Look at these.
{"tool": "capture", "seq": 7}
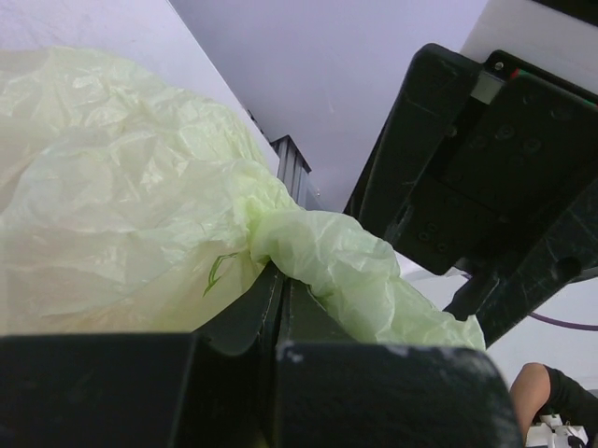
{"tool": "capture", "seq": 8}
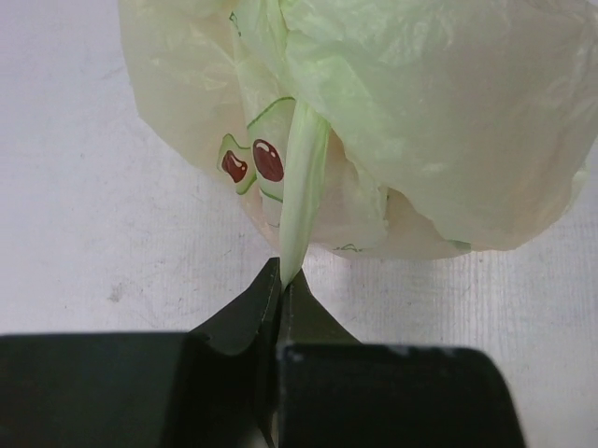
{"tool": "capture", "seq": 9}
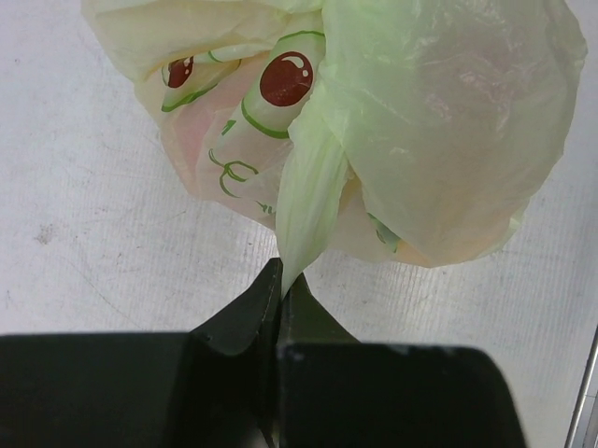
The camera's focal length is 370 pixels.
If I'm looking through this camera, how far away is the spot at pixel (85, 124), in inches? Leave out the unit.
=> 11.4
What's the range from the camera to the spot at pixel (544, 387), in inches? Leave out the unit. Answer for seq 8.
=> 10.7
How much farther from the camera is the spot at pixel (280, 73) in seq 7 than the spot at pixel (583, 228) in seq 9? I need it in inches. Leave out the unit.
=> 12.9
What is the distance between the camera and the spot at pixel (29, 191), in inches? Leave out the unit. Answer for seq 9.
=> 11.7
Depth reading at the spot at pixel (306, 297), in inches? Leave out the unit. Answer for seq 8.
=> 4.0
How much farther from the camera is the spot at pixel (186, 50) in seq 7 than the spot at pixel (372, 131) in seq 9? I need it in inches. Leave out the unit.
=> 13.7
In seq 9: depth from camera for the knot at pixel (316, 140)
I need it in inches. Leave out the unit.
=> 4.8
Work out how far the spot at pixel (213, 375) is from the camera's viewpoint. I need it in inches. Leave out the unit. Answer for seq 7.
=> 1.7
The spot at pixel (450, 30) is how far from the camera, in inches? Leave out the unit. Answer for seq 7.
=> 20.8
